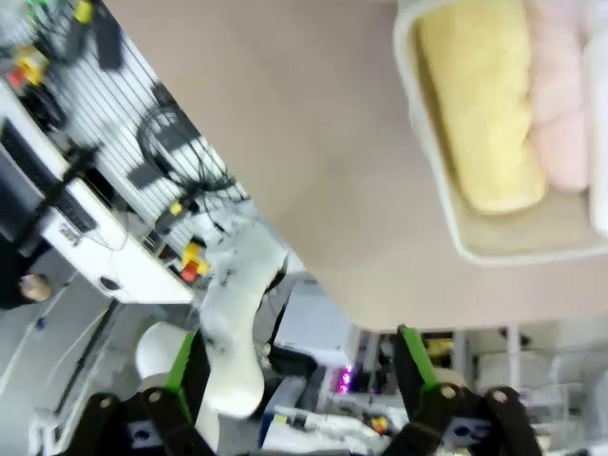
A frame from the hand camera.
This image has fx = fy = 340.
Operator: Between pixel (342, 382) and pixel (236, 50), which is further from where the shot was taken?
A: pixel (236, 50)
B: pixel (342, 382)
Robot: B
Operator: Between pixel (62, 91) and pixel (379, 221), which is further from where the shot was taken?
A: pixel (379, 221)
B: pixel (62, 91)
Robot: B
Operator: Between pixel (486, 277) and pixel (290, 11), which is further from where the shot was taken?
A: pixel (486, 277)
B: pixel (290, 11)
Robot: A
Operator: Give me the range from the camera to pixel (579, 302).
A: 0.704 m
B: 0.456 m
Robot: B
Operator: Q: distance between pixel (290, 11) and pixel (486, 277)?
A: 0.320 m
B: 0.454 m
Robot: B
